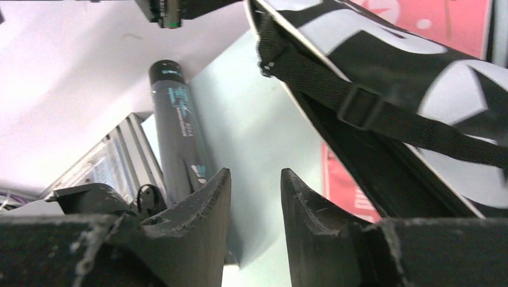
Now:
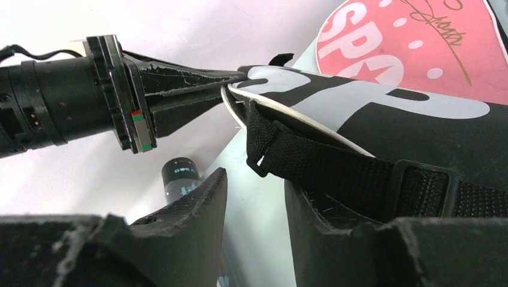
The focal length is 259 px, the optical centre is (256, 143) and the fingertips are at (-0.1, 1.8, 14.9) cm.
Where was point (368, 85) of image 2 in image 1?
[365, 16]
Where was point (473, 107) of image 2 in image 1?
[435, 48]
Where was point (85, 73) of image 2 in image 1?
out of view
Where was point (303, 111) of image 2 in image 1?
[306, 32]
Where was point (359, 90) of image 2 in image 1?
[356, 18]
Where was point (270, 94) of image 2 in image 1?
[285, 12]
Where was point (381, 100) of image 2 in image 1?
[369, 29]
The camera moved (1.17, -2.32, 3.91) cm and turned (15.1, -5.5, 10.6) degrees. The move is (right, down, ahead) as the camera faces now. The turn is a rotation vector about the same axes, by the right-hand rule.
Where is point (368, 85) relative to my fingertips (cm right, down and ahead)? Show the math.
Match in image 1: (365, 16)
Lens distortion: too large to triangulate
Estimated depth: about 16.3 cm
Right of the camera = (x - centre x) * depth / focal length = (368 - 256) * 16.3 / 259 = 7.0 cm
Down from the camera = (y - centre y) * depth / focal length = (85 - 143) * 16.3 / 259 = -3.7 cm
Offset = (right, down, depth) - fingertips = (7.0, -3.7, 16.3) - (-0.1, 1.8, 14.9) = (7.1, -5.5, 1.4) cm
Between the fingers? no
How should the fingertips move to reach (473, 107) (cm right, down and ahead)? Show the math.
Match in image 1: (435, 48)
Lens distortion: small
Corrected for the turn = (435, 48) rotated by (-15.1, 5.5, -10.6) degrees = (444, 83)
Disparity in x = 444 - 473 = -29 px
Pixels from centre = 444 - 256 = 188 px
Depth = (focal length * move right - pixels from centre * move ahead) / disparity = (259 * 1.17 - 188 * 3.91) / (-29) = (303.03 - 735.08) / (-29) = -432.05 / (-29) = 14.9 cm
Right of the camera: about 12.7 cm
Down from the camera: about -2.1 cm
Offset = (right, down, depth) - fingertips = (12.7, -2.1, 14.9) - (-0.1, 1.8, 14.9) = (12.8, -3.9, 0.0) cm
Between the fingers? no
